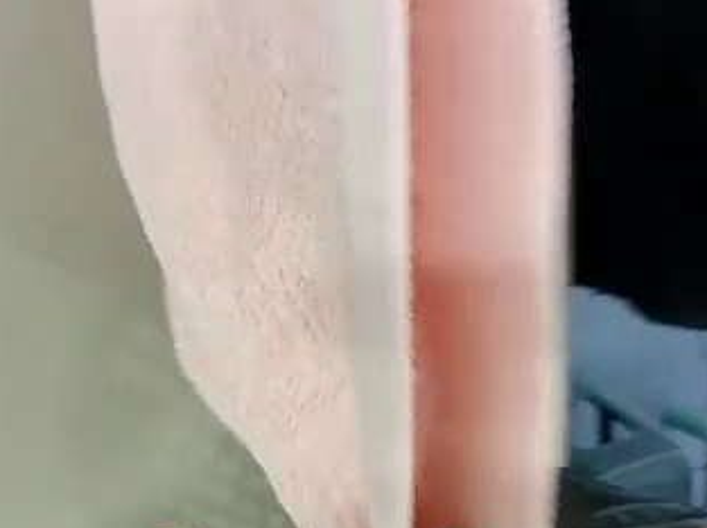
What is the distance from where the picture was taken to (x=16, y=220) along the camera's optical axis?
1.560ft

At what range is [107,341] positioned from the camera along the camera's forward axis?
0.51m

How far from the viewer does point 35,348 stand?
0.49 m

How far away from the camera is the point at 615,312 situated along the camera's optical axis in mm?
1790

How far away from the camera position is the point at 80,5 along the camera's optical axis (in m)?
0.47

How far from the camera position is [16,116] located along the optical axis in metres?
0.47

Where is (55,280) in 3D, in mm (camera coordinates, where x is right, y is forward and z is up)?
(-186, 489, -8)

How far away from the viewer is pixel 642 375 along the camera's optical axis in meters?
1.85

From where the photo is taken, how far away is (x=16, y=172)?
472 mm

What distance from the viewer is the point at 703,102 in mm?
503

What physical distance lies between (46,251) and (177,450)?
0.525ft

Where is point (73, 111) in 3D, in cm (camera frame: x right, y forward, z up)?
(-17.1, 48.2, 9.8)

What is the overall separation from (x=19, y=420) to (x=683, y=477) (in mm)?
1210

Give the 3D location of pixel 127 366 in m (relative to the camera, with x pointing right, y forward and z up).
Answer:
(-0.146, 0.511, -0.065)
